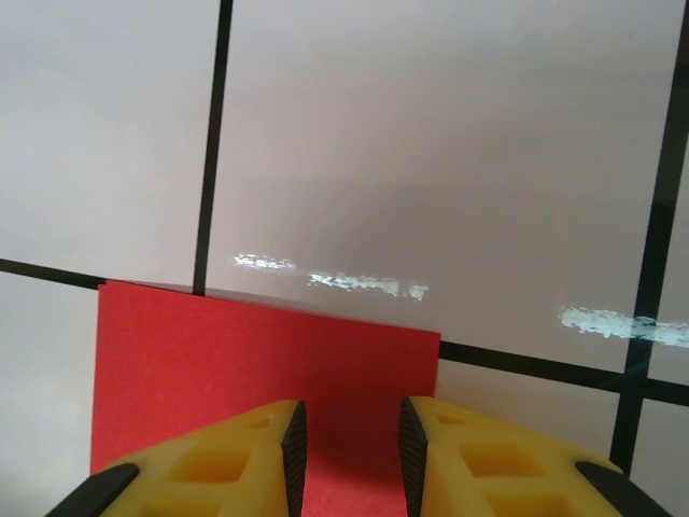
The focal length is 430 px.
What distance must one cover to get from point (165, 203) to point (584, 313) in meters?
0.102

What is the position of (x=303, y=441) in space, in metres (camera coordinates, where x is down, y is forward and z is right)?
(0.038, 0.091, -0.009)

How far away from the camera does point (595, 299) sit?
0.083 meters

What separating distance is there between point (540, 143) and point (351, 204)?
0.041 m

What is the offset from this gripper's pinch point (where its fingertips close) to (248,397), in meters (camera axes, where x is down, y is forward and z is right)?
(-0.001, 0.014, -0.026)

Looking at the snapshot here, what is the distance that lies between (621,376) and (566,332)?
13 mm

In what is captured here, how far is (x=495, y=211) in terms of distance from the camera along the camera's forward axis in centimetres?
8.8

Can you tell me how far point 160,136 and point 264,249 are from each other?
0.140 ft

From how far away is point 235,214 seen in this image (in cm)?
10.6

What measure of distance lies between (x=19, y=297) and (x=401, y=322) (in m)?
0.118

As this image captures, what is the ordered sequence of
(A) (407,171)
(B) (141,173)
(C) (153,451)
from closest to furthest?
1. (C) (153,451)
2. (A) (407,171)
3. (B) (141,173)

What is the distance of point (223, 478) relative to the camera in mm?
72

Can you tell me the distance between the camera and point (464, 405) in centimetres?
9.1

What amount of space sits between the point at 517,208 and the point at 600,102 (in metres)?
0.025

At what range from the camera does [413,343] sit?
9.3 cm

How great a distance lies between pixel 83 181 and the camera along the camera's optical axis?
121 mm

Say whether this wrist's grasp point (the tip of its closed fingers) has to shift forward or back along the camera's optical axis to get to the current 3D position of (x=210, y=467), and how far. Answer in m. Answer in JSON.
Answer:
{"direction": "back", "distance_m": 0.022}

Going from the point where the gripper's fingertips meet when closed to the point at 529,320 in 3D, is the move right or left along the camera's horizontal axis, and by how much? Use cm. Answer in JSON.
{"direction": "right", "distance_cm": 3.6}

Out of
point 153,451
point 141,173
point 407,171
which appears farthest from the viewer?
point 141,173

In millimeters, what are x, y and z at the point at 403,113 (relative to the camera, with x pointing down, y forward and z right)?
(-33, 93, 13)

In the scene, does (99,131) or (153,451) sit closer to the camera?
(153,451)

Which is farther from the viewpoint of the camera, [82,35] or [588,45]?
[82,35]

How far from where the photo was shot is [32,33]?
12.4 centimetres

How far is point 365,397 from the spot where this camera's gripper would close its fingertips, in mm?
6

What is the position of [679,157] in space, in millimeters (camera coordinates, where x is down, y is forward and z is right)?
(-19, 78, 62)

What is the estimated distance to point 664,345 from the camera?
0.079 m

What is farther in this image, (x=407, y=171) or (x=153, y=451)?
(x=407, y=171)
